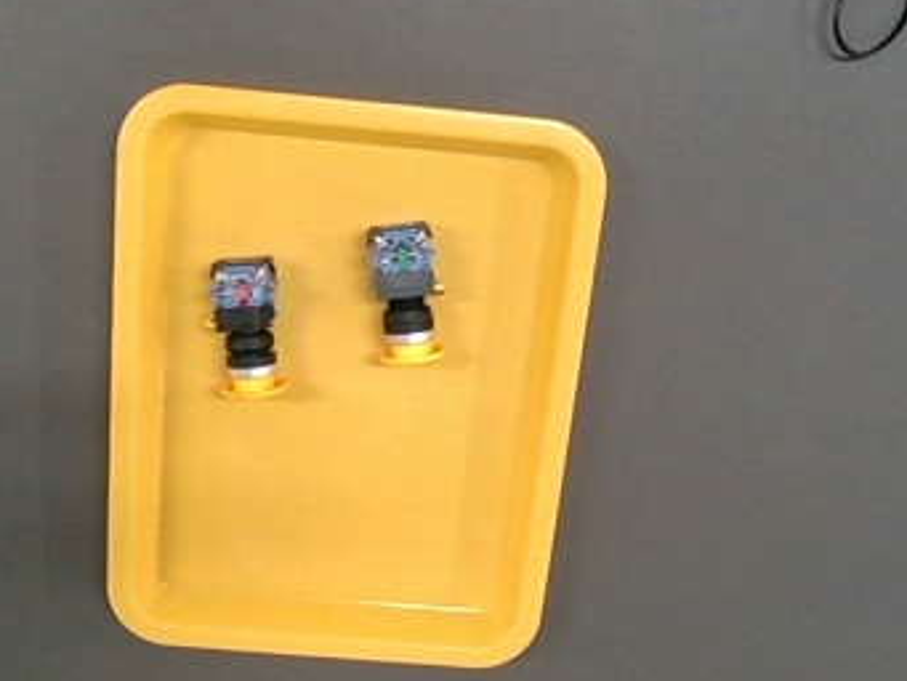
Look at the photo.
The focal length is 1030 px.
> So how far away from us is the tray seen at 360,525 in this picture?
That's 64.7 centimeters.
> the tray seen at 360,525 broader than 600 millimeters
no
